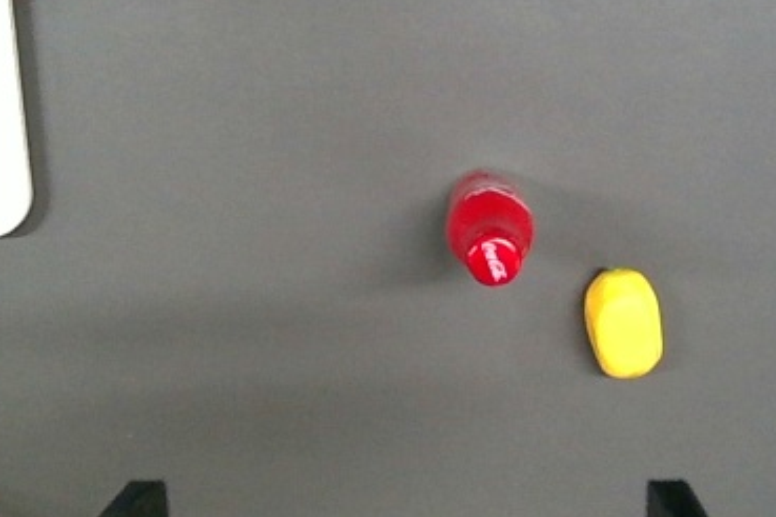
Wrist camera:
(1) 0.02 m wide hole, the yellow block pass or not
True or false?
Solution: False.
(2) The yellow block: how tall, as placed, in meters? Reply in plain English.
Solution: Its top is 0.044 m up.
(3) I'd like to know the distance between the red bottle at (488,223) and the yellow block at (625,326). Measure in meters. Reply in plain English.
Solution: Looks like 0.177 m.
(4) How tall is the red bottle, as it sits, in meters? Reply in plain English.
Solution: It stands 0.184 m high.
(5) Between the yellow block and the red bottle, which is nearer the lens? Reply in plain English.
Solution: That would be the red bottle.
